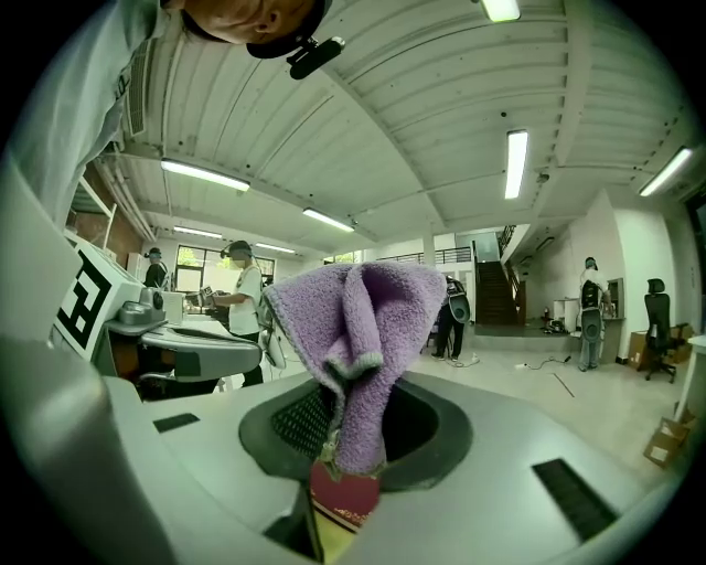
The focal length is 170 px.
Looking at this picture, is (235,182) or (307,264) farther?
(307,264)

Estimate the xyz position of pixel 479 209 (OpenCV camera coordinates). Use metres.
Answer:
(2.751, -1.712, 3.037)

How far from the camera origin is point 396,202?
309.1 centimetres

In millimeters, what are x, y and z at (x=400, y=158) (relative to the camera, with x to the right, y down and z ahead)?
(599, -1705, 1875)

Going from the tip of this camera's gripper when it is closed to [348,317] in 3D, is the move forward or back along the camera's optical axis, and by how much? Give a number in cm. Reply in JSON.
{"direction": "back", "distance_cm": 2.1}

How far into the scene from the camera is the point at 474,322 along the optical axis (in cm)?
461.6

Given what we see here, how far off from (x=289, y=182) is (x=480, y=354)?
4938 millimetres

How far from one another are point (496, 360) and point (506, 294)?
305.0 cm

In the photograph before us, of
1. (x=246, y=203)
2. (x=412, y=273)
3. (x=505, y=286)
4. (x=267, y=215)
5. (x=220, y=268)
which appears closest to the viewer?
(x=412, y=273)

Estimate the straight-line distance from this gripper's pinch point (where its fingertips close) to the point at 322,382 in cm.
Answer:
3.2

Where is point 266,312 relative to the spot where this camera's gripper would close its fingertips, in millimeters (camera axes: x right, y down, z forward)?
(-870, 214, 1397)

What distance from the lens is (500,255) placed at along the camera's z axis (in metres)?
4.18

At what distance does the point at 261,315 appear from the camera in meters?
1.49

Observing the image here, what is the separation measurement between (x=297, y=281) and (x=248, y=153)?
3069mm

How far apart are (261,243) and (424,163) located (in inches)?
192.13

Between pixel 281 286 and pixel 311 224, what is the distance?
436.5 cm

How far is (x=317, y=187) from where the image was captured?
2765 mm

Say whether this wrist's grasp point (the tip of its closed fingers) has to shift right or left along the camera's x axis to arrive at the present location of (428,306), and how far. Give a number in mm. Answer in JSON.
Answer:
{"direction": "right", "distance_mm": 47}

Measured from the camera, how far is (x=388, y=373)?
0.255 feet

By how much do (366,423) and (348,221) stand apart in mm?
4060

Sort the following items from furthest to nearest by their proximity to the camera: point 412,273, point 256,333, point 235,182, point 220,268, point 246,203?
point 220,268
point 246,203
point 235,182
point 256,333
point 412,273

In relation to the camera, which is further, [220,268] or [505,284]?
[220,268]

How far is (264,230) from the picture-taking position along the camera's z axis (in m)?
4.23

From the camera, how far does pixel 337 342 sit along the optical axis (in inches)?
3.42

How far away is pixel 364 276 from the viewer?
10.0 centimetres

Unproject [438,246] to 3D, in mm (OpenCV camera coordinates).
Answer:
(2632, -1247, 4945)

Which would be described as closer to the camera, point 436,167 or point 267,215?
point 436,167
